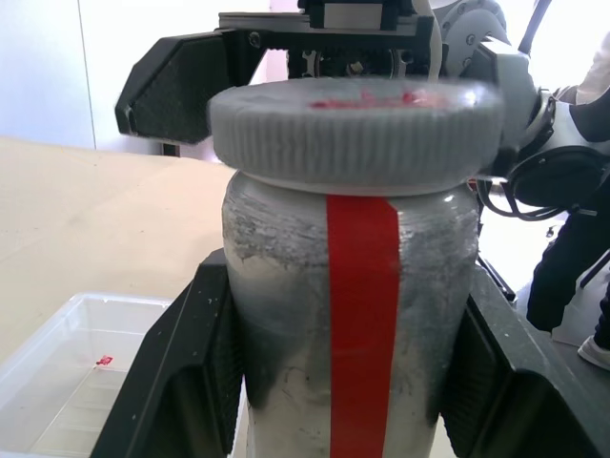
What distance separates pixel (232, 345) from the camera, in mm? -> Roughly 69 mm.
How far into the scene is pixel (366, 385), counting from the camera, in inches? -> Roughly 2.4 in.
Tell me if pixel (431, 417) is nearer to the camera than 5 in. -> Yep.
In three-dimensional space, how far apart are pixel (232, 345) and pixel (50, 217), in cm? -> Roughly 43.9 cm.
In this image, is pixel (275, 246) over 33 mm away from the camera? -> Yep.
